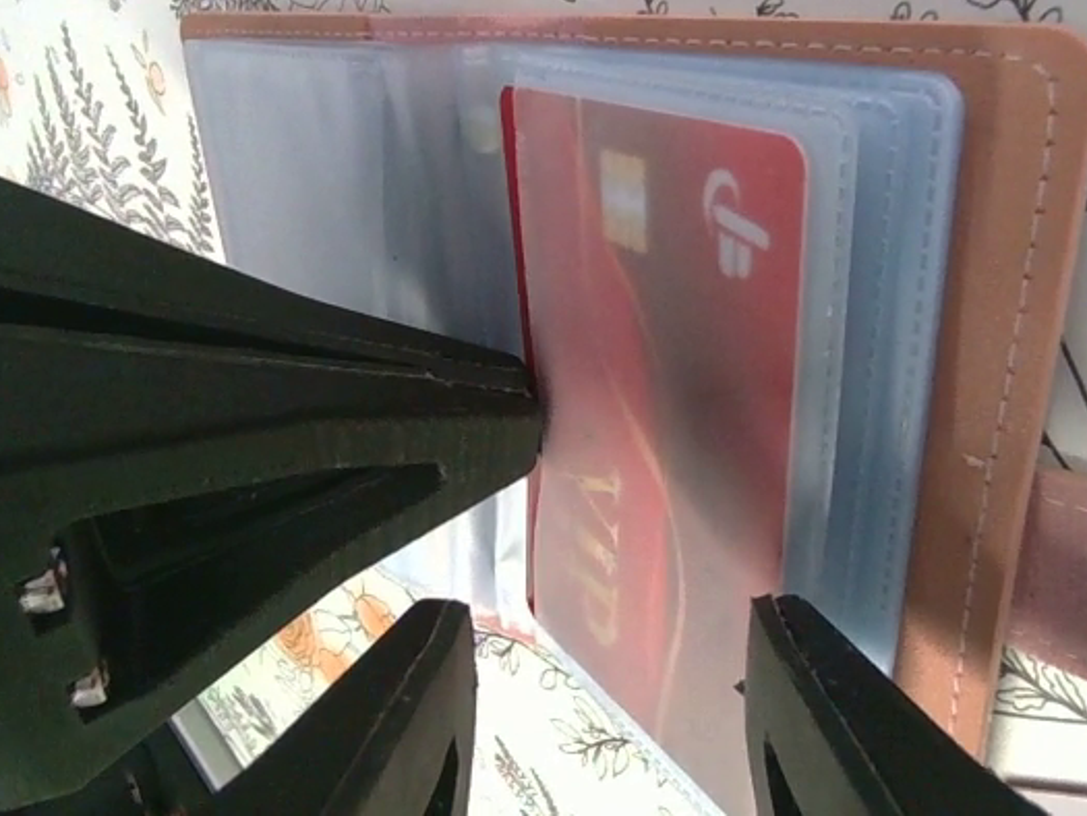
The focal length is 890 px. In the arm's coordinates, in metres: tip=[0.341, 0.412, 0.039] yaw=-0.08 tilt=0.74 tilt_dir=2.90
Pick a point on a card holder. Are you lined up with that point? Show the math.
Card holder: at (1023, 71)
Spot straight below the gripper: (717, 574)
Offset right in the image ~ 0.025 m
Offset up in the image ~ 0.058 m
Image right, in the arm's axes = (cos(yaw), sin(yaw)) = (cos(-0.08), sin(-0.08)) = (0.997, -0.080)
Image up, in the arm's axes = (-sin(yaw), cos(yaw)) = (0.080, 0.997)
Move = offset right * image right + offset up * image up = 0.025 * (0.997, -0.080) + 0.058 * (0.080, 0.997) = (0.030, 0.056) m
New position = tip + move = (0.341, 0.412) + (0.030, 0.056) = (0.371, 0.468) m
Distance to move = sqrt(0.030**2 + 0.056**2) = 0.064 m
Lined up (within 0.02 m)? 0.064 >= 0.02, so no
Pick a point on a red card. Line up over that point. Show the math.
Red card: at (657, 195)
Spot straight below the gripper: (717, 574)
Offset right in the image ~ -0.009 m
Offset up in the image ~ 0.044 m
Image right, in the arm's axes = (cos(yaw), sin(yaw)) = (cos(-0.08), sin(-0.08)) = (0.997, -0.080)
Image up, in the arm's axes = (-sin(yaw), cos(yaw)) = (0.080, 0.997)
Move = offset right * image right + offset up * image up = -0.009 * (0.997, -0.080) + 0.044 * (0.080, 0.997) = (-0.005, 0.045) m
New position = tip + move = (0.341, 0.412) + (-0.005, 0.045) = (0.336, 0.457) m
Distance to move = sqrt((-0.005)**2 + 0.045**2) = 0.045 m
Already lined up (within 0.02 m)? 0.045 >= 0.02, so no
